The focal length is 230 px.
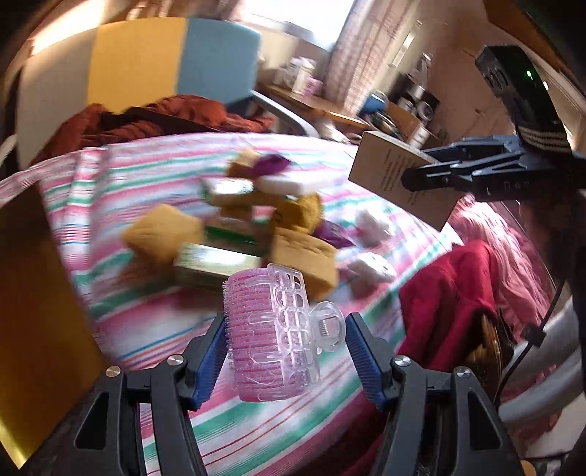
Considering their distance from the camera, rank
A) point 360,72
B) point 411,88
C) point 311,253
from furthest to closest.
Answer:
point 411,88, point 360,72, point 311,253

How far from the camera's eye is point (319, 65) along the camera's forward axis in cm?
116.6

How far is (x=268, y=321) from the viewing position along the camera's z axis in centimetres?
10.5

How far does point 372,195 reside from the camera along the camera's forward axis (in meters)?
0.489

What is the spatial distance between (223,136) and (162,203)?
10.39 inches

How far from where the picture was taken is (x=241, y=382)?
96 mm

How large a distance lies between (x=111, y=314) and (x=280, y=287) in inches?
6.49

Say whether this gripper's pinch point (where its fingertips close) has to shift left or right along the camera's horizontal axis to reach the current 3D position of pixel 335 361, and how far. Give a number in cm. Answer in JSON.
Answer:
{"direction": "right", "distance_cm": 4.7}

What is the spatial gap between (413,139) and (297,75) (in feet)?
4.723

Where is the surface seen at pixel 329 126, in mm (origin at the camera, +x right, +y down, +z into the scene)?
(227, -709, 1078)

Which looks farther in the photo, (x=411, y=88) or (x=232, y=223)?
(x=411, y=88)

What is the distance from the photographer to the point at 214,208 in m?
0.282

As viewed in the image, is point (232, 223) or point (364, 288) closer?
point (232, 223)

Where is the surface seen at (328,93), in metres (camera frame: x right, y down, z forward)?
(0.286, -1.159, 1.291)

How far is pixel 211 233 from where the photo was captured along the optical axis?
0.831 ft

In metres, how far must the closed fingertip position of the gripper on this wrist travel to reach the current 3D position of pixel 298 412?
0.103

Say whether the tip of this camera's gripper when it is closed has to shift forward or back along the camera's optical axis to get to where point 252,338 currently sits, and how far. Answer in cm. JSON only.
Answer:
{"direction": "back", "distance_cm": 2.9}

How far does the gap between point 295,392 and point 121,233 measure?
0.241 meters

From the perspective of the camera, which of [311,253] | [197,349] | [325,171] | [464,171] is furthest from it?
[325,171]

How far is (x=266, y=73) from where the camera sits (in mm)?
1064

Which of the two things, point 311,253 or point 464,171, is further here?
point 311,253

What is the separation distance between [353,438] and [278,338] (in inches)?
6.08

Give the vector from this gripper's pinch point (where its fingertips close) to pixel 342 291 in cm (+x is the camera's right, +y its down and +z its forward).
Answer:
(6.5, 0.8, 13.5)

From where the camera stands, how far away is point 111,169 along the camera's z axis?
0.851 feet

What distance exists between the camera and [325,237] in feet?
0.920

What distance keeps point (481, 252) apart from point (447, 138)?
111.13 inches

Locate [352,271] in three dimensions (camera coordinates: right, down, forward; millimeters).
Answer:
(86, 20, 295)
